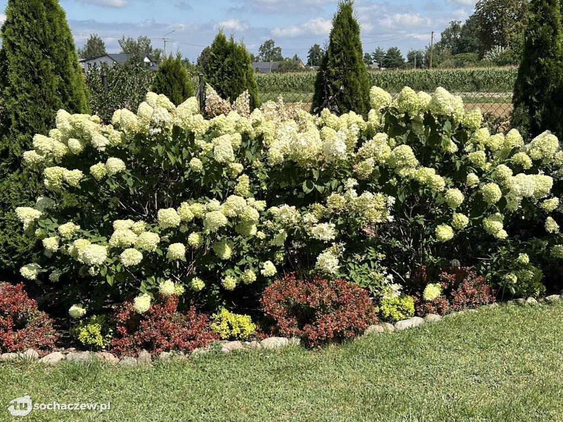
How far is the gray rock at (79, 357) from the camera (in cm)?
348.4
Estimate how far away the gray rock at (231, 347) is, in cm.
366.2
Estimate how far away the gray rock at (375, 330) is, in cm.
388.9
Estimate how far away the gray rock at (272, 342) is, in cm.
368.9
